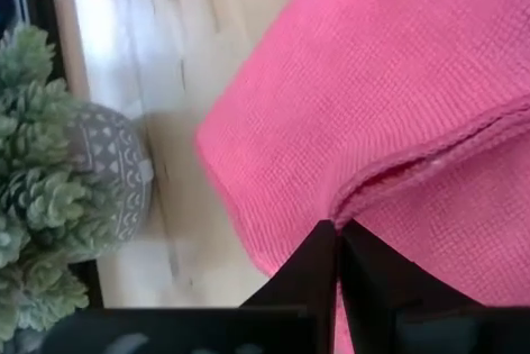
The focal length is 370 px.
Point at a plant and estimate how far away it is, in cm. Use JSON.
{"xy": [26, 209], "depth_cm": 13.3}
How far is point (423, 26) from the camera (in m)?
0.107
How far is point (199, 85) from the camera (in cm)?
19.4
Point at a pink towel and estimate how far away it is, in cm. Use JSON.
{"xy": [436, 108], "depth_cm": 10.3}
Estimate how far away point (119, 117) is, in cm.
20.8
